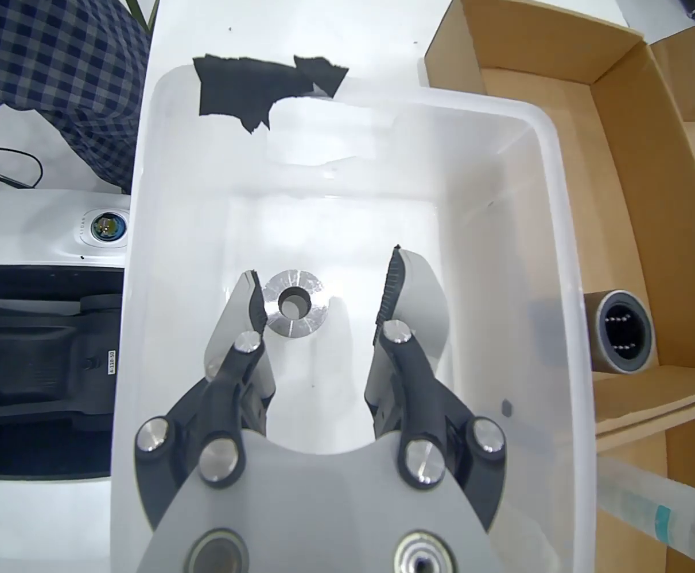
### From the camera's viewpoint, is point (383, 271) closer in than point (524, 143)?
no

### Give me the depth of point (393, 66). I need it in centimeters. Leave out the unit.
24.2

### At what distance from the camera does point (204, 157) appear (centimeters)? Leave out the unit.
15.5

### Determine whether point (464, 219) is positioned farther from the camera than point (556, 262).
yes

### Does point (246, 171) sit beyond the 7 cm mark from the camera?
yes

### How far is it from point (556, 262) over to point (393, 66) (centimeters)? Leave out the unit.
23.1

